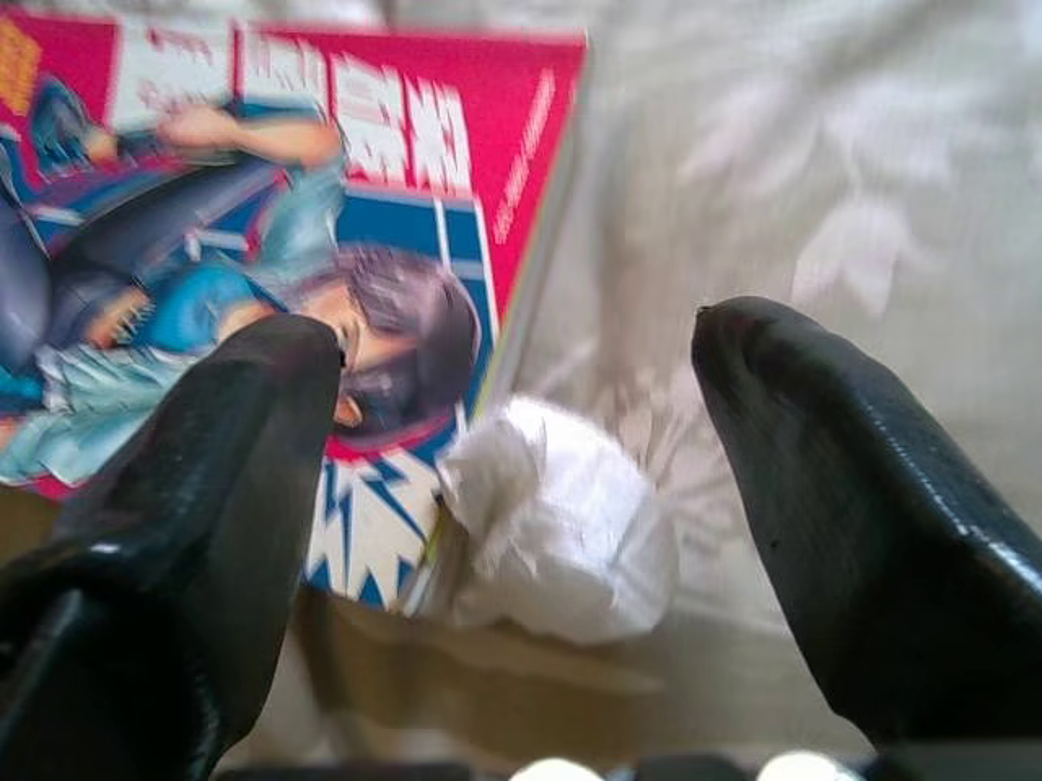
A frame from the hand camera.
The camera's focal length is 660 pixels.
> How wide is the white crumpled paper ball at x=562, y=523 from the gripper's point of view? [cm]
Around 4.6 centimetres across.
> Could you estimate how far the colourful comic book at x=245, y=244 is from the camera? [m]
It's about 0.174 metres away.
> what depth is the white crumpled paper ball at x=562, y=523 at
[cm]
The depth is 12.0 centimetres.
